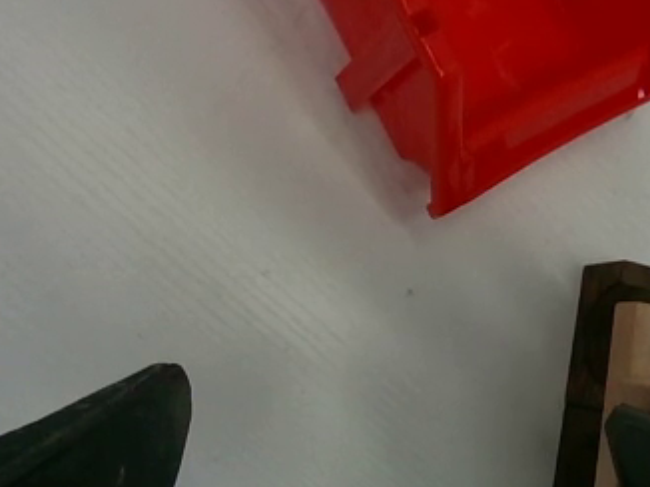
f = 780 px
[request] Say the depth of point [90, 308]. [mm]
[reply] 270 millimeters from the camera.
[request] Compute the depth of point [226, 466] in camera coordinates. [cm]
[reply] Approximately 27.4 centimeters.
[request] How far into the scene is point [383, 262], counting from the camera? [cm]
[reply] Around 29.7 centimeters.
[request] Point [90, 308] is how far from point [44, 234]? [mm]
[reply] Straight line: 28 millimeters.
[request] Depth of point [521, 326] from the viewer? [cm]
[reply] About 30.9 centimeters.
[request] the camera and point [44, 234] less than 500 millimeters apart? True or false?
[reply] True
